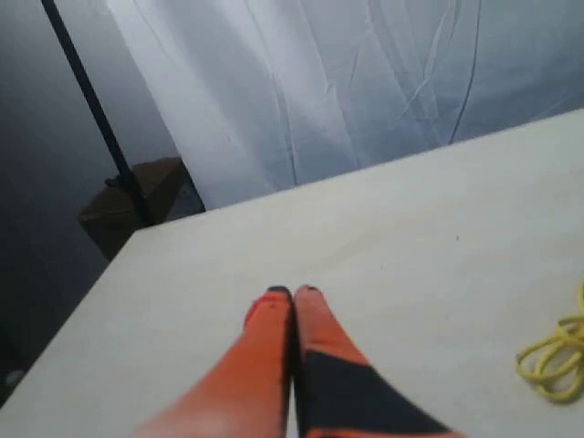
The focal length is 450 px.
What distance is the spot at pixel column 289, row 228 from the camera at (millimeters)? The spot at pixel column 289, row 228 sits about 611 millimeters away.
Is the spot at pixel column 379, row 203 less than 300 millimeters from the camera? no
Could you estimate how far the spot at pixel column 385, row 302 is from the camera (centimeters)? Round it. It's 42 centimeters away.
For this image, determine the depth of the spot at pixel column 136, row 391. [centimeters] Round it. Approximately 43 centimeters.
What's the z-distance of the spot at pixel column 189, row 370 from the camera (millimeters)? Estimated at 433 millimeters.
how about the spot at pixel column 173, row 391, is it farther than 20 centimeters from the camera yes
